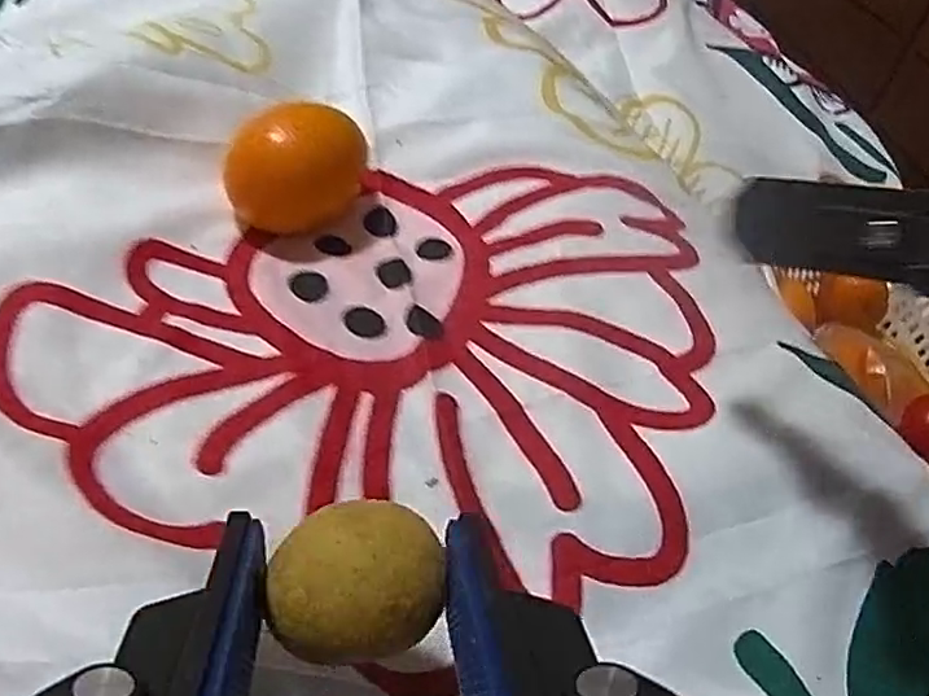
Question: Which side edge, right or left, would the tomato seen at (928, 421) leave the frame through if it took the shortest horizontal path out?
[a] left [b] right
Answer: [b] right

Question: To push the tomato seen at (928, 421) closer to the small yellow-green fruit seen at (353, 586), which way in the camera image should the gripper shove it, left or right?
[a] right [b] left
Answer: [b] left

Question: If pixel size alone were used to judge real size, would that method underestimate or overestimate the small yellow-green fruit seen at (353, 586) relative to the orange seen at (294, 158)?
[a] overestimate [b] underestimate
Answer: [a] overestimate

